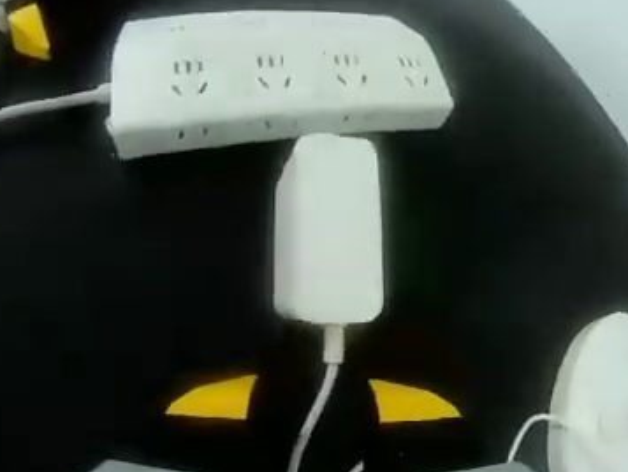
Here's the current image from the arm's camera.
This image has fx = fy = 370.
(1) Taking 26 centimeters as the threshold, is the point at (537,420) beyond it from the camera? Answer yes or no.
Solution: no
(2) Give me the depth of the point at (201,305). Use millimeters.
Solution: ~156 millimeters
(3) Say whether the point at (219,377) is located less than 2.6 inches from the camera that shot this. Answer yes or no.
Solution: no
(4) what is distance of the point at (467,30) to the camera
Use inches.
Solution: ~13.0 inches
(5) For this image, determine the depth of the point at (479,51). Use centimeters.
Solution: ~31.3 centimeters
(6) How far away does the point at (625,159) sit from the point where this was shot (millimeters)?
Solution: ~305 millimeters
